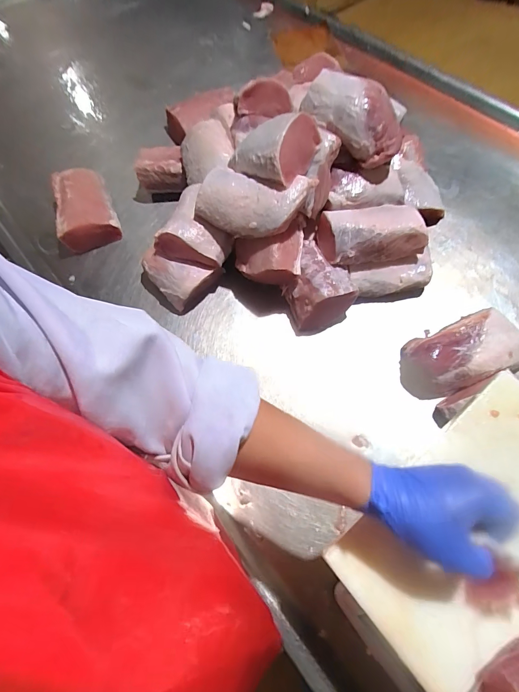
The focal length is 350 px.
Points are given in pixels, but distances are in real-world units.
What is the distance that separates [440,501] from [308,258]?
0.453m

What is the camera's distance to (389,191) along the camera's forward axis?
2.286ft

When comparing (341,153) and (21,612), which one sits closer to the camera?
(21,612)

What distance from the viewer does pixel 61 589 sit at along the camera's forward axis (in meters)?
0.170

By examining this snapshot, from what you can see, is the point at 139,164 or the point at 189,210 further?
the point at 139,164

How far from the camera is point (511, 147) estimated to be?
92.5 cm

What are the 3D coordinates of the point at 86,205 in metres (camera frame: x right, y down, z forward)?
(-0.355, -0.287, 0.718)

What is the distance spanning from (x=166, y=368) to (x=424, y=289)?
583 mm

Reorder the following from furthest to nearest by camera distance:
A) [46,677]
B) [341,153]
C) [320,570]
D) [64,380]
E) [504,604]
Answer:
[341,153], [320,570], [504,604], [64,380], [46,677]

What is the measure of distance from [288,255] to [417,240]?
9.45 inches

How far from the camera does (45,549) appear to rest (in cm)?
17.0

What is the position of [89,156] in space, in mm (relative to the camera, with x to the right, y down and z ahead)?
(-456, -507, 941)

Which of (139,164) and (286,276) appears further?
(139,164)

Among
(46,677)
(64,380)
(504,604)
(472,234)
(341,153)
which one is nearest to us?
(46,677)

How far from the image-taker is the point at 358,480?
0.992 ft

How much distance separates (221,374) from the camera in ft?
1.067

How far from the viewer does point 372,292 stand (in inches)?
26.40

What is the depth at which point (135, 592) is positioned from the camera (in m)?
0.211

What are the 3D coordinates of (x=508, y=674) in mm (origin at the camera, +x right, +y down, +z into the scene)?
(199, 263, 281)

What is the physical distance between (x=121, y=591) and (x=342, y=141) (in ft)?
2.450

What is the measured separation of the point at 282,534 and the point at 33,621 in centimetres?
43.2

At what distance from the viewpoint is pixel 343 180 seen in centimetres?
67.7

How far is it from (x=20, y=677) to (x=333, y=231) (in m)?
0.627
